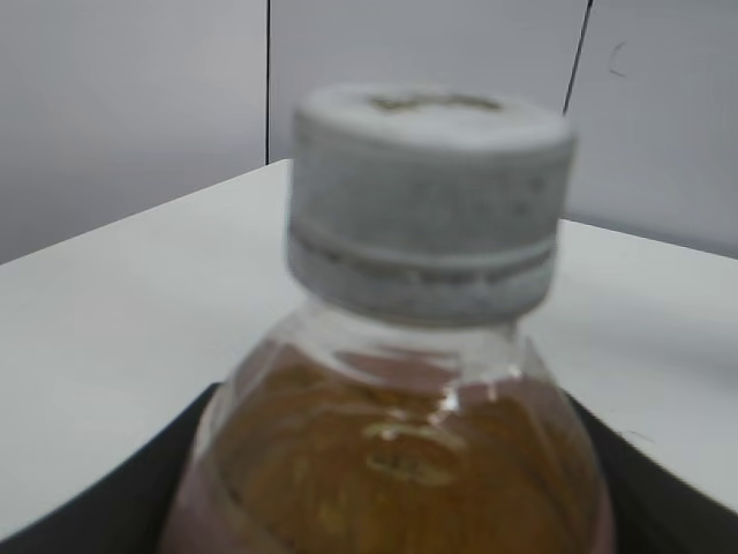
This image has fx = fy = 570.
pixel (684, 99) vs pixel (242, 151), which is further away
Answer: pixel (242, 151)
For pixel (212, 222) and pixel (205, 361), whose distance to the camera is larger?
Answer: pixel (212, 222)
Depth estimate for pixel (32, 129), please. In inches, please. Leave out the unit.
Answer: 21.8
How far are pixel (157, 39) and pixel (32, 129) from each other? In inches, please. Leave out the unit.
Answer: 6.7
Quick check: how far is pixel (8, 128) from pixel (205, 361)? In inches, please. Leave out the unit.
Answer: 13.6
